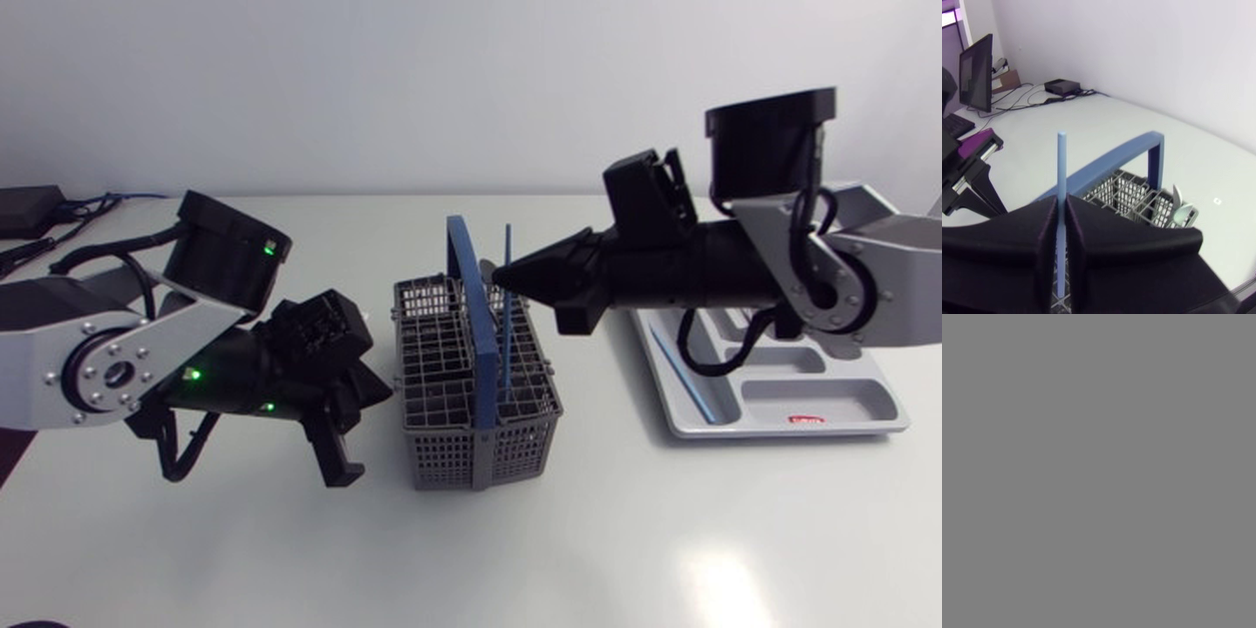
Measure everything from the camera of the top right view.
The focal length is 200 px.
What's the z-distance of the thin blue utensil seen at x=1061, y=166 from the camera? Use cm. Roughly is fine.
10 centimetres.
How far is the thin blue utensil seen at x=1061, y=166 from the surface at x=1052, y=7? Use cm. Roughly is fine.
127 centimetres.
in the picture how much farther away the surface at x=1000, y=16 is than the surface at x=1007, y=204
Use cm. Roughly is fine.
130 centimetres.
The surface at x=1052, y=7: more than 62 centimetres from the lens or not? True or false?
True.
Is the surface at x=1122, y=28 further back in the scene than the surface at x=1185, y=161? True or false?
True.
Estimate the camera's range to the surface at x=966, y=166. Use cm. Roughly is fine.
19 centimetres.
